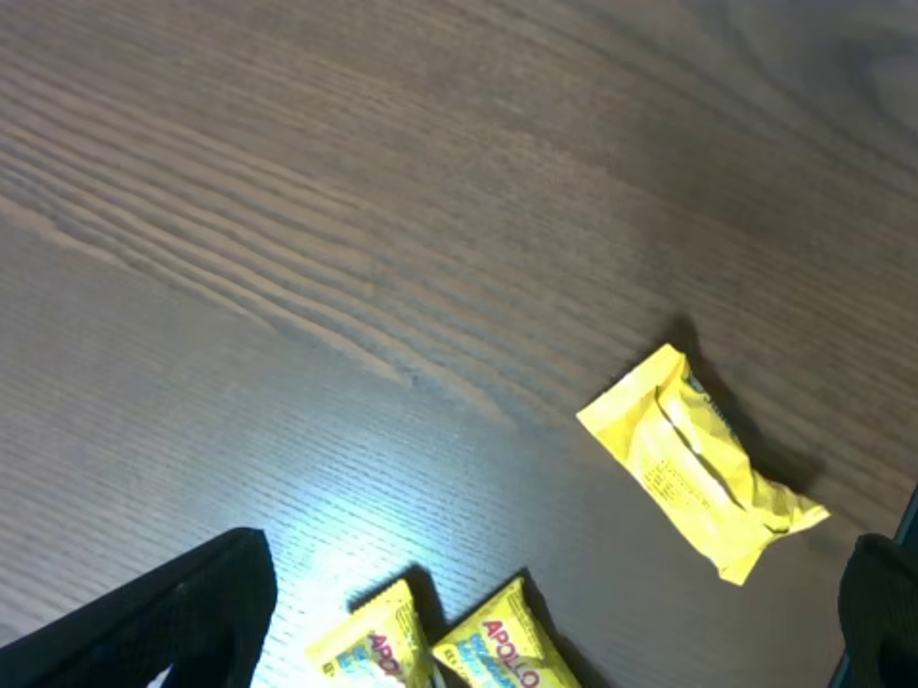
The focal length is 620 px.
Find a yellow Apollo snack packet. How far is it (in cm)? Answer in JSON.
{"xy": [653, 419], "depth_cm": 28.9}
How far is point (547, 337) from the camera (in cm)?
32.2
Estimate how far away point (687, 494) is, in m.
0.288
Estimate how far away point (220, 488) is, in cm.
31.6
